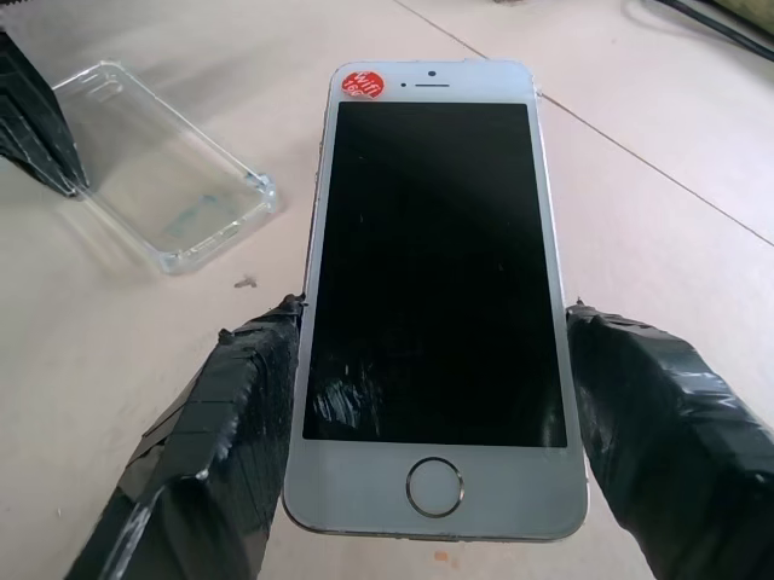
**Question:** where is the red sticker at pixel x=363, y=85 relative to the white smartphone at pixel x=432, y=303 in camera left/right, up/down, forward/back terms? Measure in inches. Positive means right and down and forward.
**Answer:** (-0.6, -2.3, 1.1)

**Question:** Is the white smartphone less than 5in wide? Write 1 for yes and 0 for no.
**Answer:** 1

